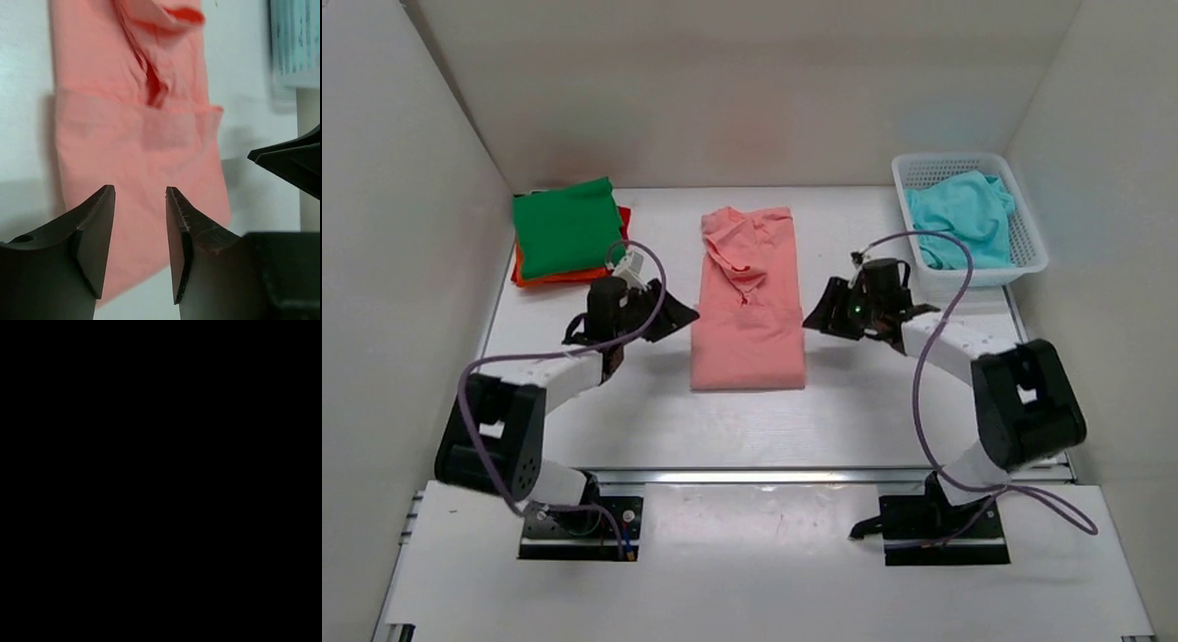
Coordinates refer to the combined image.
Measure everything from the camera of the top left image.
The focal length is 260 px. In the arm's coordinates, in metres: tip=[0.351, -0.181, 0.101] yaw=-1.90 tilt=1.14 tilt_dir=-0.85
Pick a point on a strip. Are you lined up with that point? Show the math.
Strip: pixel (140, 193)
Going straight down, the gripper lands at: (63, 184)
Error right in the picture ≈ 0.088 m
Error up in the picture ≈ -0.013 m
Picture right, in the arm's axes = (cos(yaw), sin(yaw)) = (cos(-1.90), sin(-1.90)) = (-0.323, -0.946)
Picture up, in the arm's axes = (-sin(yaw), cos(yaw)) = (0.946, -0.323)
Move = error right × picture right + error up × picture up = 0.088 × (-0.323, -0.946) + (-0.013) × (0.946, -0.323) = (-0.041, -0.079) m
Goal = tip + move = (0.351, -0.181) + (-0.041, -0.079) = (0.310, -0.260) m
Distance to move = √((-0.041)² + (-0.079)²) = 0.089 m
Lined up (within 0.02 m)? 0.089 ≥ 0.02, so no
